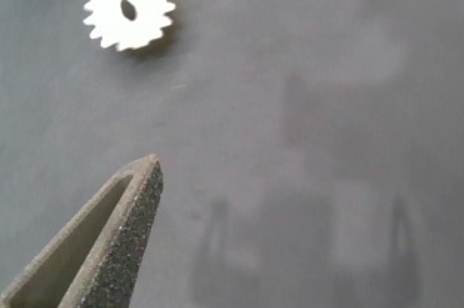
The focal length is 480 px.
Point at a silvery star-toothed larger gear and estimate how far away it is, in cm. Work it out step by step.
Pixel: (129, 6)
Opposite edges: (85, 8), (174, 8)
Apparent size = 174 - 85 = 89 px
Real size ≈ 4.6 cm
Distance = focal length × real size / apparent size = 480 × 4.6 / 89 = 24.8 cm
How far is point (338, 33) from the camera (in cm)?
28.1
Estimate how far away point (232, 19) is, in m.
0.279
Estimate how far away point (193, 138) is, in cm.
27.9
